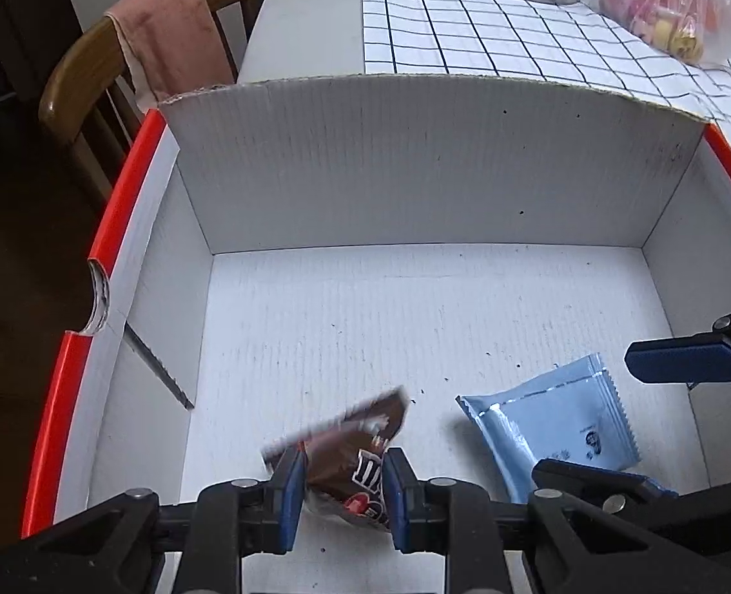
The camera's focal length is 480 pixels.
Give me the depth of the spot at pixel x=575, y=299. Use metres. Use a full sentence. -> The distance between the lens and the spot at pixel x=575, y=299 is 0.259 metres.
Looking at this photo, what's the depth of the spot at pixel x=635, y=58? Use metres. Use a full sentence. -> The camera sees the spot at pixel x=635, y=58 at a depth of 0.447 metres.
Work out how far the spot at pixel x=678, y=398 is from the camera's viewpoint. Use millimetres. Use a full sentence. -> The z-distance from the camera to the spot at pixel x=678, y=398 is 222 millimetres.
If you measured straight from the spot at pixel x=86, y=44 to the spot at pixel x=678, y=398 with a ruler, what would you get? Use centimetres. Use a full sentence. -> The direct distance between the spot at pixel x=86, y=44 and the spot at pixel x=678, y=398 works out to 66.6 centimetres.
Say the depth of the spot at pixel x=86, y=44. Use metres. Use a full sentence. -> Relative to the camera, the spot at pixel x=86, y=44 sits at a depth of 0.454 metres.
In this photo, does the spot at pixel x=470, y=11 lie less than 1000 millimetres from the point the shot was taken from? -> Yep
